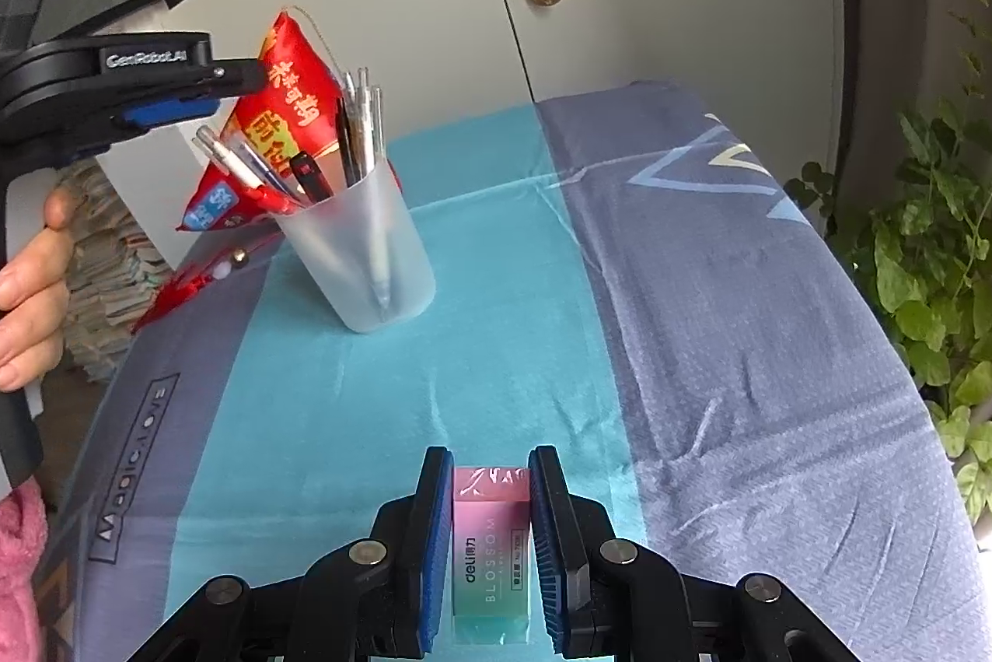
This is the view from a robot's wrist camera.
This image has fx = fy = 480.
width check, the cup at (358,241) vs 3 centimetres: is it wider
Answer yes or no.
yes
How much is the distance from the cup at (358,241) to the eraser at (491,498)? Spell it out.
eighteen centimetres
